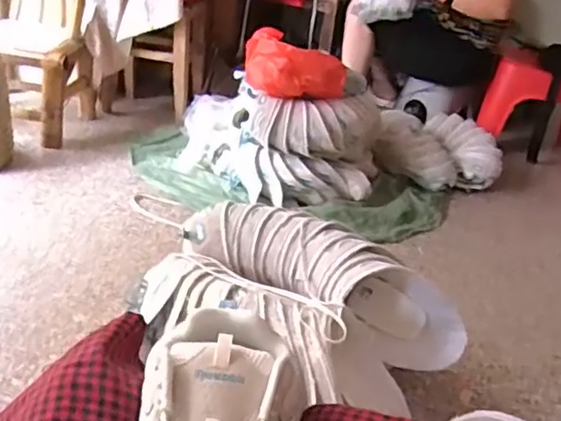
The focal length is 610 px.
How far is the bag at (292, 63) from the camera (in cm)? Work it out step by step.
Opposite edges: (245, 47), (344, 94)
Physical size ~ 28.3 cm
Size in the image = sqrt((344 - 245)**2 + (94 - 47)**2) = 110 px
Depth = focal length * physical size / size in the image = 610 * 28.3 / 110 = 156.9 cm
